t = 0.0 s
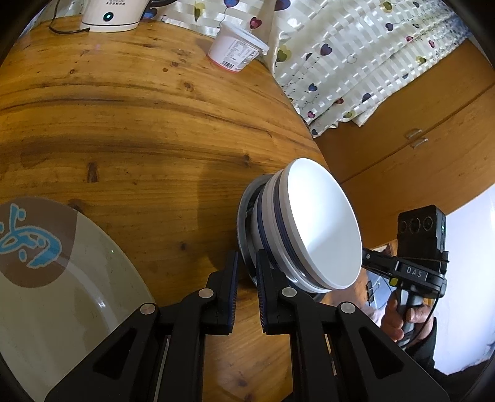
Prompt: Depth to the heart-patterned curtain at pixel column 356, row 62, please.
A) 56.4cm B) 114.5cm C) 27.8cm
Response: A)

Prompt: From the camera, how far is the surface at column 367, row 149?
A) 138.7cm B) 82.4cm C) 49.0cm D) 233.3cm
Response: B)

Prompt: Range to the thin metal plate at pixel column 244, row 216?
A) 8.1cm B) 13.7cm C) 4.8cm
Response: B)

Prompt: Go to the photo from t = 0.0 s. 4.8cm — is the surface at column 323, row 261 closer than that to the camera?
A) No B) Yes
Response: A)

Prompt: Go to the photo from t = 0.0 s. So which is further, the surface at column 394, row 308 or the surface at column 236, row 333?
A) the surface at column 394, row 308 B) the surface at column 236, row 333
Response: A)

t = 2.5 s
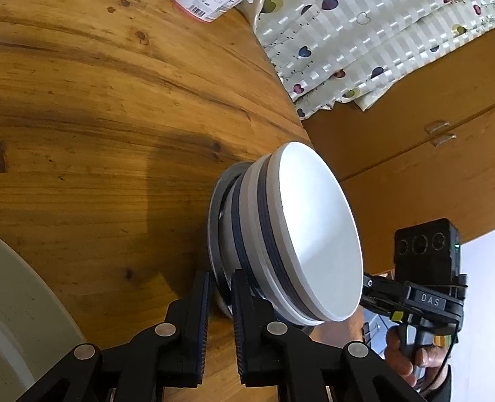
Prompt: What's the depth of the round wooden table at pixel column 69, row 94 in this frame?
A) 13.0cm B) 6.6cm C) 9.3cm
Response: A)

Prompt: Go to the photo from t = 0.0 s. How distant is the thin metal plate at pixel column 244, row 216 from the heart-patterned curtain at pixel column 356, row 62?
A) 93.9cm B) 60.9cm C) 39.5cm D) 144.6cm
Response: A)

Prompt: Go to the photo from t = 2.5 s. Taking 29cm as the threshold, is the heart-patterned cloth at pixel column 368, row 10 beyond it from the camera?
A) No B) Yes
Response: B)

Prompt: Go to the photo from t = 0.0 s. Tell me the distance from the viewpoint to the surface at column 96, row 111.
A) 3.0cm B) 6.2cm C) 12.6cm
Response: C)

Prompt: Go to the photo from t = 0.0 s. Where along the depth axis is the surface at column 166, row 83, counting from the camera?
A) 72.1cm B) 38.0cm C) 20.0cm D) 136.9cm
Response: C)

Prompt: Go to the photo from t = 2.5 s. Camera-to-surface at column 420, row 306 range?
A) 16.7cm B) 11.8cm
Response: A)

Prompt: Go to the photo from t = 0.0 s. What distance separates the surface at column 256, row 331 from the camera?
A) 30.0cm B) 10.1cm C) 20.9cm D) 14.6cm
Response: D)

